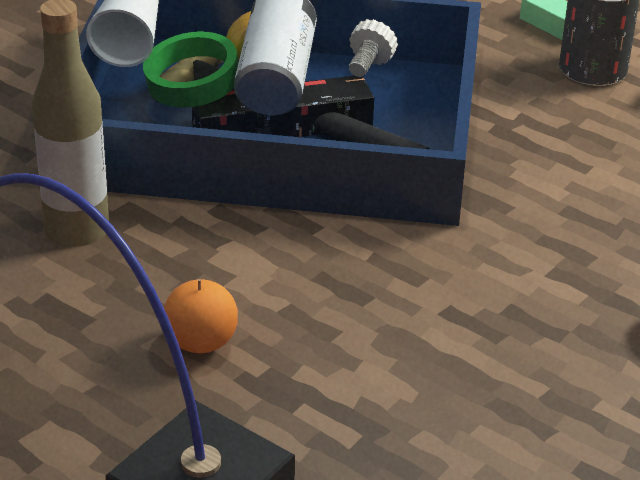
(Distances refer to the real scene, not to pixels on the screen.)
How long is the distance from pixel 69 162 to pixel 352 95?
331mm

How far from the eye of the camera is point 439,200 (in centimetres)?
147.5

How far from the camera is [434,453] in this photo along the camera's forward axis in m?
1.250

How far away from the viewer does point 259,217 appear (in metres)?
1.493

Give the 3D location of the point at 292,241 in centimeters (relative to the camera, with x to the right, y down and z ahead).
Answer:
(-2.5, 0.1, 146.4)

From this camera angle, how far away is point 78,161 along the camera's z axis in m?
1.395

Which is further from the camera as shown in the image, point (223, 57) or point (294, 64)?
point (223, 57)

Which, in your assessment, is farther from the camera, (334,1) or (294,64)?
(334,1)

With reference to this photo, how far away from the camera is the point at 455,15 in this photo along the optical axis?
168.2 centimetres

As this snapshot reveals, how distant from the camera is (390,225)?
148.8 centimetres

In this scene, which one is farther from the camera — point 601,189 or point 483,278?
point 601,189

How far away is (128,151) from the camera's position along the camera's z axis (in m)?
1.488

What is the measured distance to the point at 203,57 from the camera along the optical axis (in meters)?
1.670

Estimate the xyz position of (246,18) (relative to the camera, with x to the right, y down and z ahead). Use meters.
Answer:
(-0.076, -0.228, 1.630)

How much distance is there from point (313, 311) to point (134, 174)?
242mm

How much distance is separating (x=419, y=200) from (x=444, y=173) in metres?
0.039

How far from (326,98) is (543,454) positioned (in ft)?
1.600

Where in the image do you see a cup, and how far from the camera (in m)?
(123, 31), 1.635 m
